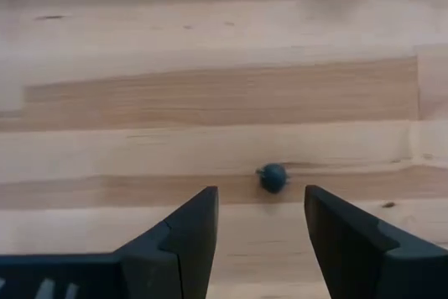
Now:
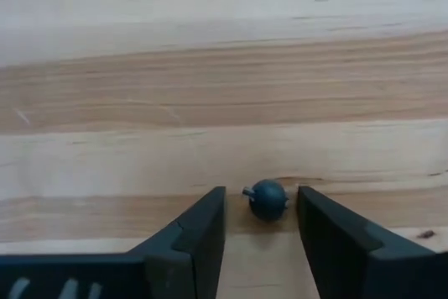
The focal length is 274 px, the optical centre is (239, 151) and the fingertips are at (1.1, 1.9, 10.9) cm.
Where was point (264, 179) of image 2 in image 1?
[271, 163]
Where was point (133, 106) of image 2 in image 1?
[174, 110]
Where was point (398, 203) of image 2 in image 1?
[368, 182]
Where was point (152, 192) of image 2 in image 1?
[187, 173]
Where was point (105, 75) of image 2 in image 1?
[155, 87]
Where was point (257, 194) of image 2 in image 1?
[266, 173]
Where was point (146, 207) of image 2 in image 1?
[184, 184]
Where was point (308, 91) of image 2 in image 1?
[300, 101]
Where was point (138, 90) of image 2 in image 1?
[178, 98]
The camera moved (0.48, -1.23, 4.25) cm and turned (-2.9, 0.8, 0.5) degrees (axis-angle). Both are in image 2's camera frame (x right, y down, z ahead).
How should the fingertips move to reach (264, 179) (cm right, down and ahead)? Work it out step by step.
Match in image 1: (271, 163)
Lens distortion: small
Corrected for the turn = (271, 163) rotated by (2.9, -0.8, -0.5) degrees = (267, 149)
Parallax in y = 149 − 179 = -30 px
Pixels from centre = 149 − 151 = -2 px
Depth = (focal length × move down − pixels from centre × move ahead) / parallax = (274 × (-1.23) − (-2) × 4.25) / (-30) = (-337.02 − (-8.5)) / (-30) = -328.52 / (-30) = 11.0 cm
Right of the camera = (x − centre x) × depth / focal length = (264 − 239) × 11.0 / 274 = 1.0 cm
Down from the camera = (y − centre y) × depth / focal length = (179 − 151) × 11.0 / 274 = 1.1 cm
From the fingertips = (right, down, depth) − fingertips = (1.0, 1.1, 11.0) − (1.1, 1.9, 10.9) = (-0.1, -0.8, 0.1) cm
Would the fingertips close on that exact spot? yes
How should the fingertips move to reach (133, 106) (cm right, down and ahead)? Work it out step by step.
Match in image 1: (174, 110)
Lens distortion: small
Corrected for the turn = (174, 110) rotated by (2.9, -0.8, -0.5) degrees = (169, 96)
Parallax in x = 169 − 133 = 36 px
Pixels from centre = 169 − 239 = -70 px
Depth = (focal length × move right − pixels from centre × move ahead) / parallax = (274 × 0.48 − (-70) × 4.25) / 36 = (131.52 − (-297.5)) / 36 = 429.02 / 36 = 11.9 cm
Right of the camera = (x − centre x) × depth / focal length = (133 − 239) × 11.9 / 274 = -4.6 cm
Down from the camera = (y − centre y) × depth / focal length = (106 − 151) × 11.9 / 274 = -2.0 cm
From the fingertips = (right, down, depth) − fingertips = (-4.6, -2.0, 11.9) − (1.1, 1.9, 10.9) = (-5.7, -3.9, 1.0) cm
Would the fingertips close on that exact spot? no
